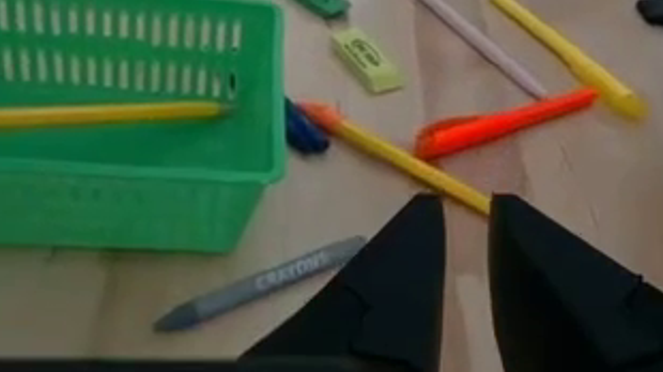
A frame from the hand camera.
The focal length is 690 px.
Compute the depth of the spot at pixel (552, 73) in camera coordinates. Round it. 41cm
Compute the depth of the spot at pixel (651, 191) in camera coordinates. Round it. 35cm
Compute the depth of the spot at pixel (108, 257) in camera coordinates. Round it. 27cm
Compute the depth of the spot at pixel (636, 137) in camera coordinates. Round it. 38cm
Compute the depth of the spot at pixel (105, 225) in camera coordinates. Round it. 26cm
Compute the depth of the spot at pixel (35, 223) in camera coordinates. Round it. 26cm
